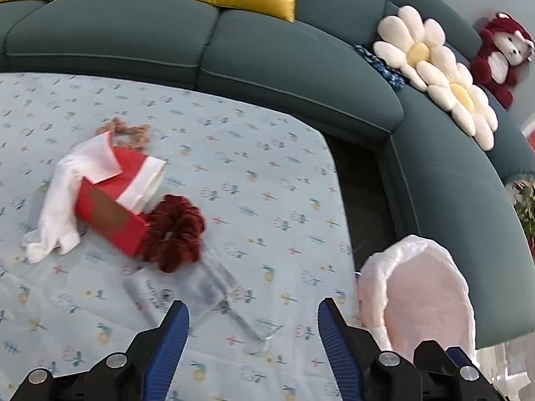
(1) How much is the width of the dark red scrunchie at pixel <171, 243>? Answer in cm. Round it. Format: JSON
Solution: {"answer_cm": 6}
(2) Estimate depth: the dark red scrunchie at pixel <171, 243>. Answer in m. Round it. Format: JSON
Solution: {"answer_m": 0.28}
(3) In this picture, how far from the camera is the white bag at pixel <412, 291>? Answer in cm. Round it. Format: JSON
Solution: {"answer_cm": 48}
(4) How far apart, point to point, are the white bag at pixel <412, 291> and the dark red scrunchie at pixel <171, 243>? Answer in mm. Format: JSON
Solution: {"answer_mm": 454}
